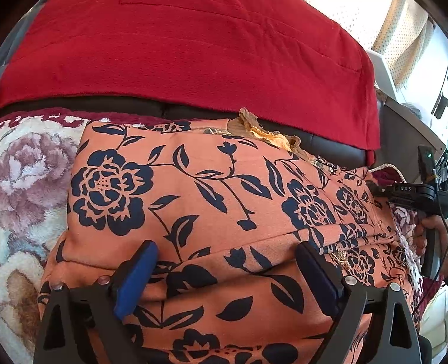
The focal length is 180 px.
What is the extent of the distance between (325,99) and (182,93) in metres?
0.338

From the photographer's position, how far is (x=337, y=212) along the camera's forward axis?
164 millimetres

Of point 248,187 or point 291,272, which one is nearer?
point 291,272

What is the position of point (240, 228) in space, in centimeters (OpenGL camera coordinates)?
(1.1, -3.1, -11.8)

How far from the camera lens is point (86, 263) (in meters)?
0.082

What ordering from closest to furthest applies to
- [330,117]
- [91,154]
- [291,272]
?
[291,272], [91,154], [330,117]

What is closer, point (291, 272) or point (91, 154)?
point (291, 272)

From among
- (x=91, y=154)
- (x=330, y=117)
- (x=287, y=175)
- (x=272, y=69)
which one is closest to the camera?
(x=91, y=154)

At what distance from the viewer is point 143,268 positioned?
0.266 ft

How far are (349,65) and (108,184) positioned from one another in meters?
0.625

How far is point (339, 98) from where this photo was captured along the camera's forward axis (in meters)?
0.374

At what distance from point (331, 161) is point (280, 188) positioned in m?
0.363

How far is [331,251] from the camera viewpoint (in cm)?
12.7

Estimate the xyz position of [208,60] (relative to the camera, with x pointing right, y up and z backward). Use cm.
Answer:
(-3.0, 23.0, -28.4)

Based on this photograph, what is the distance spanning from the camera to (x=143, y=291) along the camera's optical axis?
0.249ft

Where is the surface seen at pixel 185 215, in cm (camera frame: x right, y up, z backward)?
(-2.7, -2.3, -12.1)

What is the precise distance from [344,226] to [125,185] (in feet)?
0.633

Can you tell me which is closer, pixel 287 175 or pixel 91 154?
pixel 91 154

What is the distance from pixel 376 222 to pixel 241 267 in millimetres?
267

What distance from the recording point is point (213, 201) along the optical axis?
131 millimetres

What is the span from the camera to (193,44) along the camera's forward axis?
0.876ft

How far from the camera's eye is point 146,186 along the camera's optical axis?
132mm

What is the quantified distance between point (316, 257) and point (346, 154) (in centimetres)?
47.4
